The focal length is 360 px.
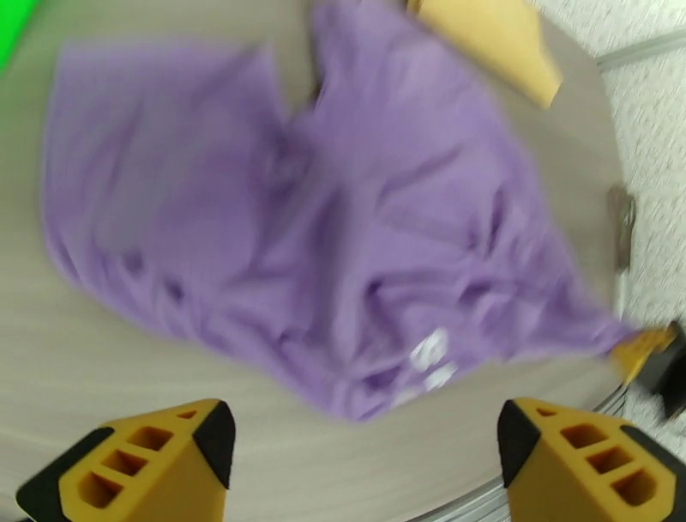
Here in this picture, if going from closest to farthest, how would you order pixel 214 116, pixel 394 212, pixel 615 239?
pixel 214 116 < pixel 394 212 < pixel 615 239

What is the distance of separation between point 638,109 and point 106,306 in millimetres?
916

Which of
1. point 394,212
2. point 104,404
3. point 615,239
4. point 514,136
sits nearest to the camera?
point 104,404

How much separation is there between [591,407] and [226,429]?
658mm

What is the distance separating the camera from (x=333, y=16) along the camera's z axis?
0.274m

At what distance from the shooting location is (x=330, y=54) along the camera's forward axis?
27.1cm

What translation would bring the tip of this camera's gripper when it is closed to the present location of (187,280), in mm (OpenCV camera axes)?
(-109, -32, 123)

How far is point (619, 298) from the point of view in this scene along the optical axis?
50.7 centimetres

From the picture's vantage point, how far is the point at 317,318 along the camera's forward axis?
251mm

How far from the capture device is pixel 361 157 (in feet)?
0.913

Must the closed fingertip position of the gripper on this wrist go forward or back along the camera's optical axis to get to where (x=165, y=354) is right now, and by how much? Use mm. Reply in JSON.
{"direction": "forward", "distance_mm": 112}

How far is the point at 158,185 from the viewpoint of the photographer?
205 mm

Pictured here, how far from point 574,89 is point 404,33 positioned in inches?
16.25

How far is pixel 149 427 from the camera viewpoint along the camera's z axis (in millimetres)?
69

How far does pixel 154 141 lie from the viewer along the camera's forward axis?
0.668 ft

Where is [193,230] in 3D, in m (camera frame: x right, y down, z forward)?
(-0.104, -0.016, 0.216)

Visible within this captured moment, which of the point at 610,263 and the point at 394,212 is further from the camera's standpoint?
the point at 610,263

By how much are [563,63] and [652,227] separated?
37.6 centimetres

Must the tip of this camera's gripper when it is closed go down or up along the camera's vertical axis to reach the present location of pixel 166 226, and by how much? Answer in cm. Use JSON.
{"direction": "up", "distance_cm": 6.7}

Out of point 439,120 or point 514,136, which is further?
point 514,136

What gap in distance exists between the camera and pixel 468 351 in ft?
1.064

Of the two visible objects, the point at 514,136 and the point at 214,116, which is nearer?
the point at 214,116

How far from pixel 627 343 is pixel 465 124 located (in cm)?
27.4

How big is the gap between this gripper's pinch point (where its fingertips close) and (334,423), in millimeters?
186

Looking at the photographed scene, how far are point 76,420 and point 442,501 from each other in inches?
14.07

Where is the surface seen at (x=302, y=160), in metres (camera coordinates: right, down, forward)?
(-0.037, -0.069, 0.254)

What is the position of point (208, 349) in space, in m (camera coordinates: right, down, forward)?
(-0.095, 0.061, 0.216)
